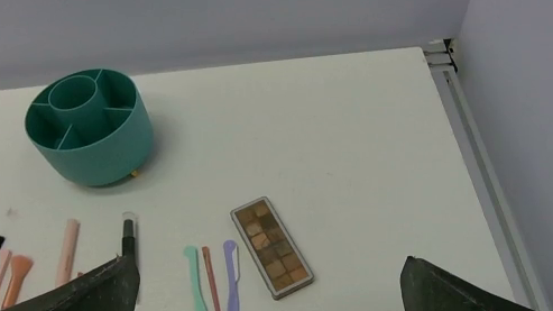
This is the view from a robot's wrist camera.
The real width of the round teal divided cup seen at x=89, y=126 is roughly 136mm.
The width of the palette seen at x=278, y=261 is 50mm.
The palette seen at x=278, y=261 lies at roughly 518mm from the camera.
